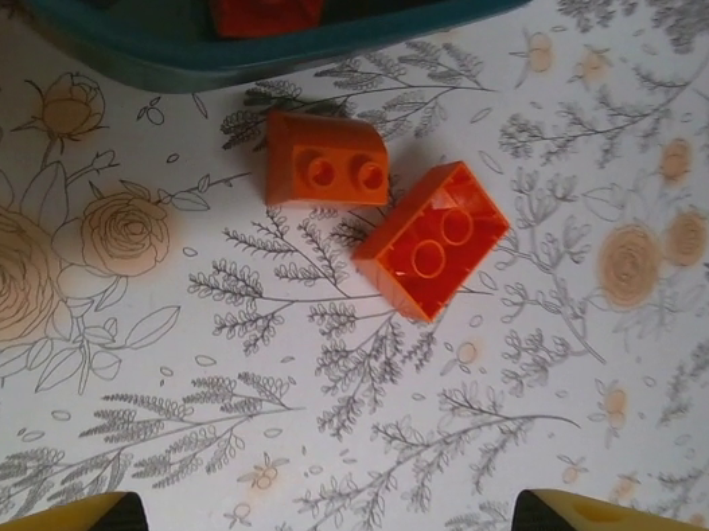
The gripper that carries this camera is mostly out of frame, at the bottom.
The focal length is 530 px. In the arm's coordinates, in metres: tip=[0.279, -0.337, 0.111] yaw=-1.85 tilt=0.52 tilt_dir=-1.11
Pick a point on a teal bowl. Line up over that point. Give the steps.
Teal bowl: at (154, 47)
Spot straight below the gripper: (220, 395)
Error right in the image ≈ -0.024 m
Error up in the image ≈ 0.087 m
Image right, in the arm's axes = (cos(yaw), sin(yaw)) = (cos(-1.85), sin(-1.85)) = (-0.276, -0.961)
Image up, in the arm's axes = (-sin(yaw), cos(yaw)) = (0.961, -0.276)
Move = error right * image right + error up * image up = -0.024 * (-0.276, -0.961) + 0.087 * (0.961, -0.276) = (0.090, -0.001) m
Target = tip + move = (0.279, -0.337) + (0.090, -0.001) = (0.369, -0.338) m
Distance to move = sqrt(0.090^2 + (-0.001)^2) = 0.090 m
Already lined up (within 0.02 m)? 0.090 >= 0.02, so no
